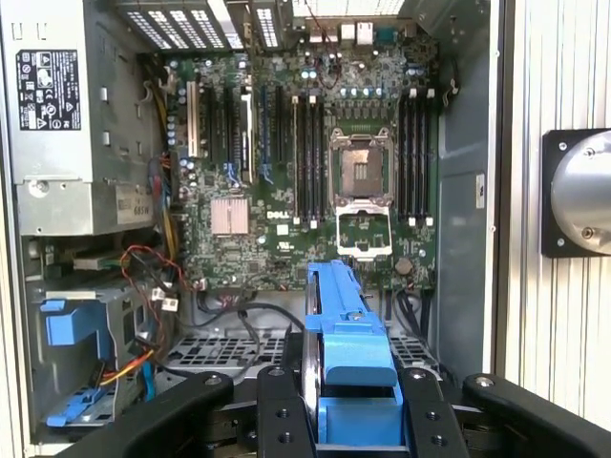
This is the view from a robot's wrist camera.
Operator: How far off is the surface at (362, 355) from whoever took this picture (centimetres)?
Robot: 10.4 cm
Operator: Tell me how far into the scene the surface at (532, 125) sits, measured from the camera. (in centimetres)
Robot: 47.1 cm
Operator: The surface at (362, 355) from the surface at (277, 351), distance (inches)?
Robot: 13.8 in
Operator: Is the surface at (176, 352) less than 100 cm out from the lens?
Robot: Yes
